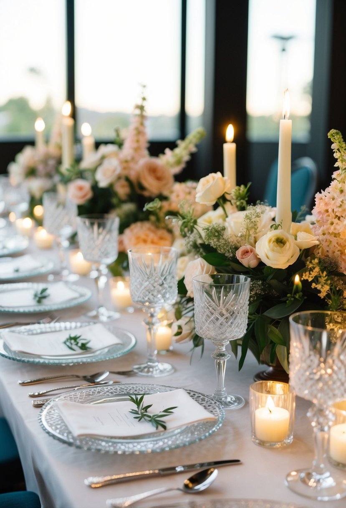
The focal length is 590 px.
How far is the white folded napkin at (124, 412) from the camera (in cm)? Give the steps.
Edge pixels: (65, 424), (205, 409)
Physical size parallel to the image plane: about 22.2 cm
Size in pixels = sqrt((205 - 65)^2 + (424 - 409)^2) = 141 px
Depth = focal length * physical size / size in pixels = 590 * 22.2 / 141 = 92.9 cm
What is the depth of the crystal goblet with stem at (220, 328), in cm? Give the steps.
Edge pixels: (224, 273), (224, 407)
Physical size parallel to the image plane: about 23.2 cm
Size in pixels = 407 - 273 = 134 px
Depth = focal length * physical size / size in pixels = 590 * 23.2 / 134 = 102.1 cm
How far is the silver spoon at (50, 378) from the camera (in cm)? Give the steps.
Edge pixels: (18, 383), (107, 376)
Physical size parallel to the image plane: about 17.8 cm
Size in pixels = sqrt((107 - 18)^2 + (383 - 376)^2) = 89 px
Depth = focal length * physical size / size in pixels = 590 * 17.8 / 89 = 118.0 cm
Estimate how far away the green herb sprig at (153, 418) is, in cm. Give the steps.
Edge pixels: (128, 395), (173, 411)
Physical size parallel to the image plane: about 7.6 cm
Size in pixels = sqrt((173 - 128)^2 + (411 - 395)^2) = 48 px
Depth = focal length * physical size / size in pixels = 590 * 7.6 / 48 = 93.4 cm
